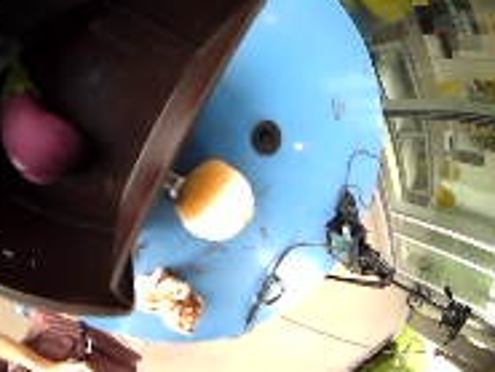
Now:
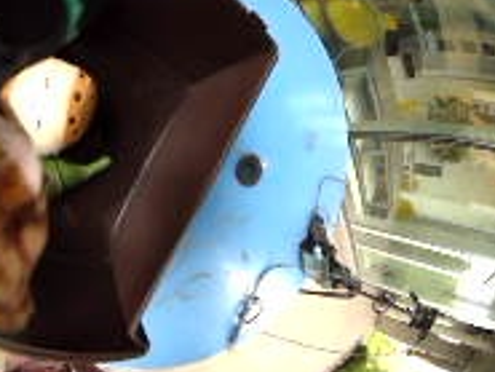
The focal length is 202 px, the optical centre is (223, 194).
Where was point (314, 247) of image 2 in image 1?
[342, 227]
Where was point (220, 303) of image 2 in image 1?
[238, 280]
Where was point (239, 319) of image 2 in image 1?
[258, 299]
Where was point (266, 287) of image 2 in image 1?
[287, 267]
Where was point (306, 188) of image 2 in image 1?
[334, 163]
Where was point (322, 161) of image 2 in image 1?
[352, 136]
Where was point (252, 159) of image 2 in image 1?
[268, 125]
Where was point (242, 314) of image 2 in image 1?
[261, 293]
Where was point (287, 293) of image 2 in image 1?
[312, 275]
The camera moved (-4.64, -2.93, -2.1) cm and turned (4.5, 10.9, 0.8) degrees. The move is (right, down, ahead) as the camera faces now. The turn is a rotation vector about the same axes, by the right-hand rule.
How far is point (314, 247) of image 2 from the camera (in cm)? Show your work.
Match in image 1: (342, 227)
Lens distortion: too large to triangulate
Estimated depth ≈ 58.1 cm
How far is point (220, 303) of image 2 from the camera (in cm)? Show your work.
Match in image 1: (238, 280)
Lens distortion: too large to triangulate
Estimated depth ≈ 45.8 cm
